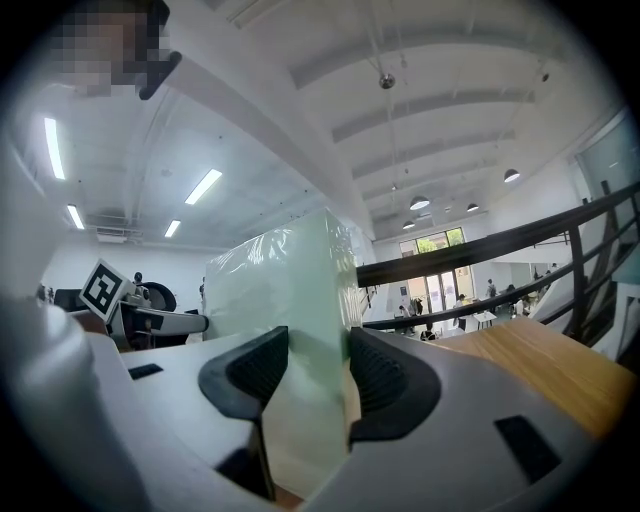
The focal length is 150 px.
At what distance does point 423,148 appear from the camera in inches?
126.30

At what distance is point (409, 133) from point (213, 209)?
600.9cm

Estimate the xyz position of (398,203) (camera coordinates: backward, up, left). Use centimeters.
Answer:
(-593.3, 219.5, -350.6)

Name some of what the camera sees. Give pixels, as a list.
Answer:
- slab [291, 281]

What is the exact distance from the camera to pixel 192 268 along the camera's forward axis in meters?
4.72

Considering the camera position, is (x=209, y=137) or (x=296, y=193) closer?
(x=209, y=137)

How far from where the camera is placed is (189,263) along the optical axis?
15.248 ft

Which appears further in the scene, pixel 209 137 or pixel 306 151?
pixel 209 137

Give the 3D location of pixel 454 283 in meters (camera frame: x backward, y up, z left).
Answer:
(-5.945, -1.473, -6.808)

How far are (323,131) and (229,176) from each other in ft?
8.15

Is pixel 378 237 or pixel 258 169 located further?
pixel 378 237

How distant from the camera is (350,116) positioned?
238.1 centimetres

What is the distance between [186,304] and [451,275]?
11568mm

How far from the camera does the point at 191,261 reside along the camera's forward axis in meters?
4.72

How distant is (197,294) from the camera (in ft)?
15.42

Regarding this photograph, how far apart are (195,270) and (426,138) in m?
8.53

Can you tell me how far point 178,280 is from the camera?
416.6cm

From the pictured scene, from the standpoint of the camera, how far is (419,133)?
8.909ft
